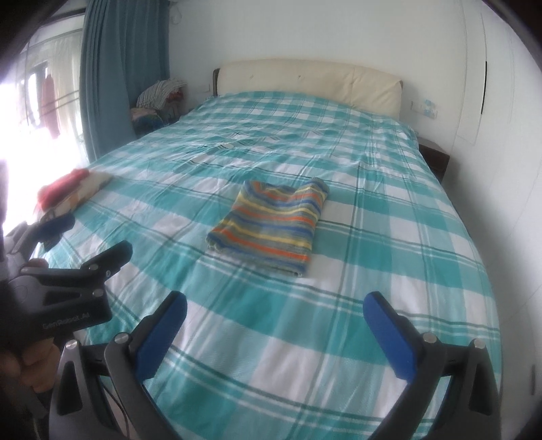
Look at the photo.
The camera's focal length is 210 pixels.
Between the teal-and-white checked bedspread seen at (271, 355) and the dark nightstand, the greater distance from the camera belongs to the dark nightstand.
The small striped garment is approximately 0.180 m in width.
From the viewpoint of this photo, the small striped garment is 0.417 m away.
